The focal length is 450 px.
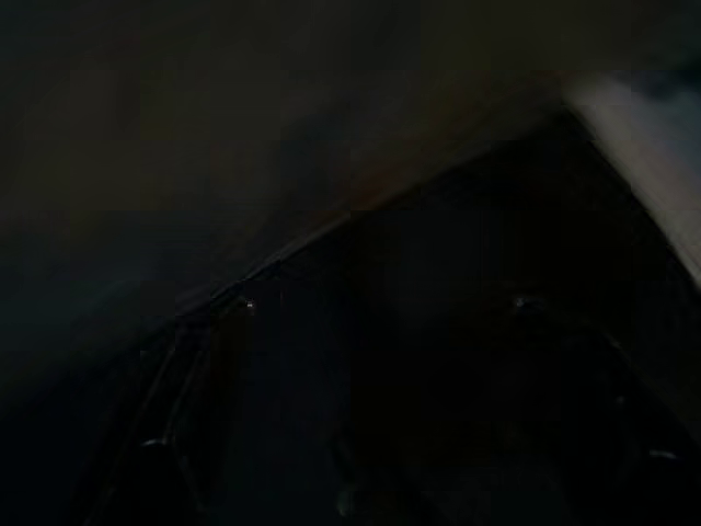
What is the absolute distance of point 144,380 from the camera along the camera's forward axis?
78 millimetres

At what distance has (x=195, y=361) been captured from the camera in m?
0.082

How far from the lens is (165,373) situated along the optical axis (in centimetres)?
7.9

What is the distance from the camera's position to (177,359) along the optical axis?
0.269 ft
